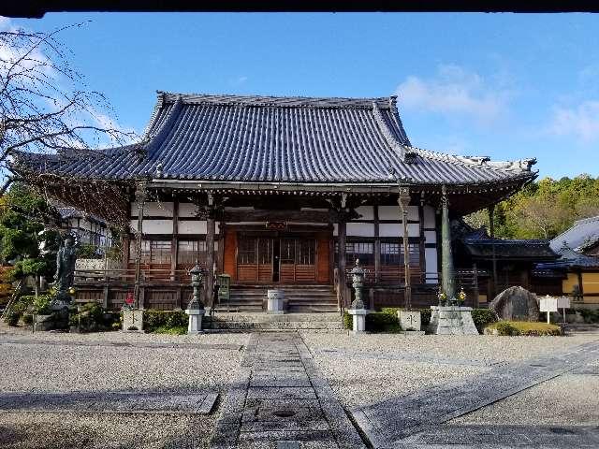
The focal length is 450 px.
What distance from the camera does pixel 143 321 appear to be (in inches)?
552

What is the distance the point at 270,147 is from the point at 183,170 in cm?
517

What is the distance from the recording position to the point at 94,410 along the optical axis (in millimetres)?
5141

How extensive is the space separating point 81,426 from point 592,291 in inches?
1060

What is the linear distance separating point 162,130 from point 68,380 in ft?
52.7

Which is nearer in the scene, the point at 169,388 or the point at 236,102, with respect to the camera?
the point at 169,388

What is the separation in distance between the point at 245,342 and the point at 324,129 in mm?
14596

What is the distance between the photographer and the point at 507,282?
2059cm

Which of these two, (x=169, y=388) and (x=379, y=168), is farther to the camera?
(x=379, y=168)

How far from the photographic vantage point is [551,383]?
6.90 metres

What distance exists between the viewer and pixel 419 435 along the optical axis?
432cm

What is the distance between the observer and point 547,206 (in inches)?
1984

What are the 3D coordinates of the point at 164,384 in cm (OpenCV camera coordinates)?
(-197, 234, 659)

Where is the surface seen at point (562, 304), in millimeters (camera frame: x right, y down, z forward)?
(10461, 3177, 17953)

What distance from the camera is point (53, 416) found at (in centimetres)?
490

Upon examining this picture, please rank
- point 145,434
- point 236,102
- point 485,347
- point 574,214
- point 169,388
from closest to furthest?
point 145,434
point 169,388
point 485,347
point 236,102
point 574,214

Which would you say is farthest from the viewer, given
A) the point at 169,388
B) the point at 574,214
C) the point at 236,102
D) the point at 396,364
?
the point at 574,214

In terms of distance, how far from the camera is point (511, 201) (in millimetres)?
57188

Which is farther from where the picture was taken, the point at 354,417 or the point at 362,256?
the point at 362,256

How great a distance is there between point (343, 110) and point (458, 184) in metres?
11.1

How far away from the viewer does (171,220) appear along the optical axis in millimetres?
17953

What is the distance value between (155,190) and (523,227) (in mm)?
45554

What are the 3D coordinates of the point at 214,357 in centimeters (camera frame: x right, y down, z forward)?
(-173, 272, 922)
